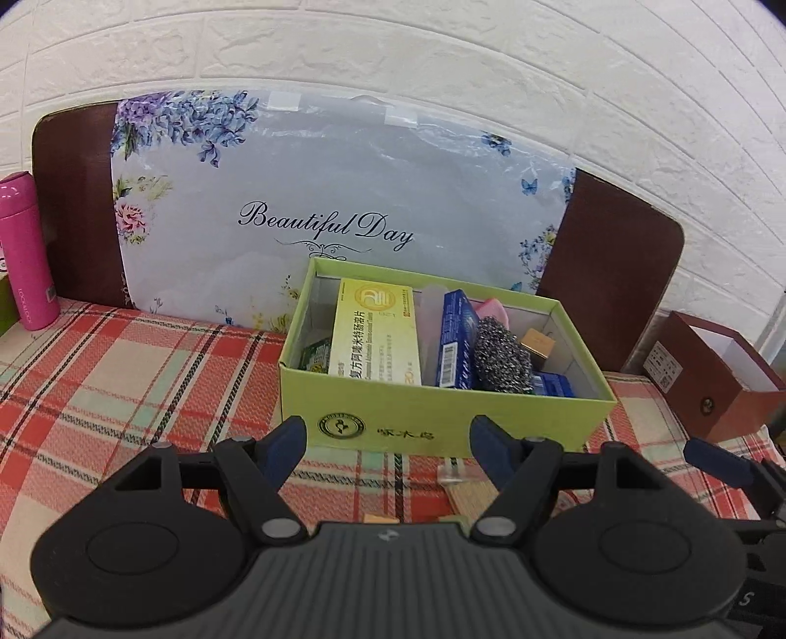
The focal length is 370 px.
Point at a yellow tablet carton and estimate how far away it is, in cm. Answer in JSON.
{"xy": [376, 339], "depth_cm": 28.0}
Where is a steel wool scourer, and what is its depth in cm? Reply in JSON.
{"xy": [501, 357], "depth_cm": 28.1}
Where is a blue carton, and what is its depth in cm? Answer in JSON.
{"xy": [457, 339], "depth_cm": 28.7}
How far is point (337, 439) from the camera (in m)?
0.283
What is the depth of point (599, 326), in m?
0.427
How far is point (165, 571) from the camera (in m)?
0.042
